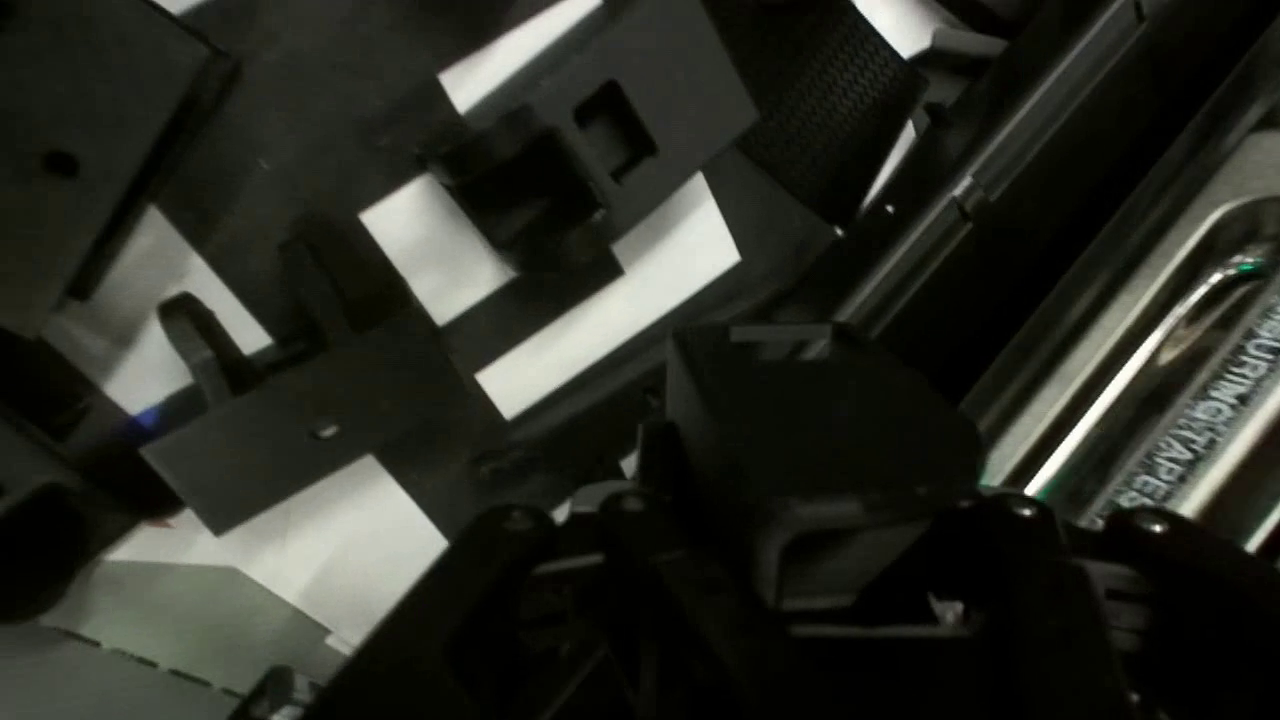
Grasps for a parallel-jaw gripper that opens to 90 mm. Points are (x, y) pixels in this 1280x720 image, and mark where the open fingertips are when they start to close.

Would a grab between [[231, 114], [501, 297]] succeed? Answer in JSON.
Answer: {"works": false, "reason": "slips"}

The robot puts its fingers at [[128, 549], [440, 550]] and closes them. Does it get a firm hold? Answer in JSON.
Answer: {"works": false, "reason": "misses"}

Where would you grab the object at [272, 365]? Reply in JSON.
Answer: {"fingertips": [[251, 296], [390, 450]]}

